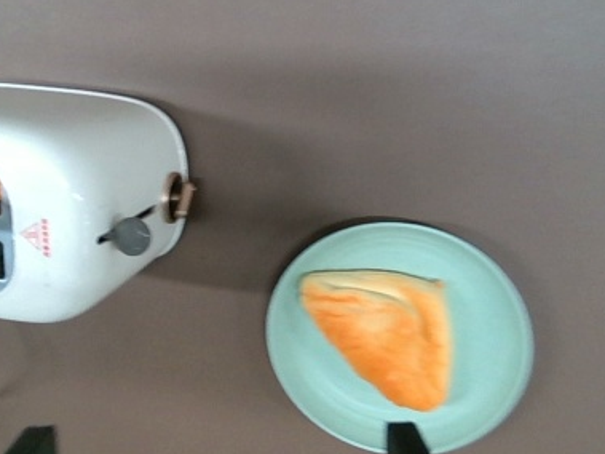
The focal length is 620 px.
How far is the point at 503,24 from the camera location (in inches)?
16.62

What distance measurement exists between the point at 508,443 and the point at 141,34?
0.44 metres

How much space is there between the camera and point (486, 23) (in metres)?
0.42

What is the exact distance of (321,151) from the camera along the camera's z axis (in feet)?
1.55

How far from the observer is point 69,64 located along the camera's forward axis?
0.49 m

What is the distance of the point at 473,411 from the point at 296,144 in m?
0.25

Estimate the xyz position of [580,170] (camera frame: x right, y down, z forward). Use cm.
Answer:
(19.4, -4.0, 44.0)

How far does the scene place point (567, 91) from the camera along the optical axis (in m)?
0.43

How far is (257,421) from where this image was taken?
0.56 meters

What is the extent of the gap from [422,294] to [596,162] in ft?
0.50

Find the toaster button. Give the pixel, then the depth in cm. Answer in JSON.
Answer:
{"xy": [130, 237], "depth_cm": 36.8}

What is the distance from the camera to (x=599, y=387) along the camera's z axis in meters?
0.48

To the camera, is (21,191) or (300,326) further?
(300,326)

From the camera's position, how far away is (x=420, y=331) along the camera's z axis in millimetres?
461

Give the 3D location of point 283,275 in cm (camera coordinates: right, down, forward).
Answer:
(-1.6, 4.0, 50.8)

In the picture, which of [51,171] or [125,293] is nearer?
[51,171]

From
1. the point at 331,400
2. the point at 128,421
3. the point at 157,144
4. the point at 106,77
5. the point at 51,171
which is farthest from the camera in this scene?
the point at 128,421

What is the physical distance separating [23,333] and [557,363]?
0.48 metres
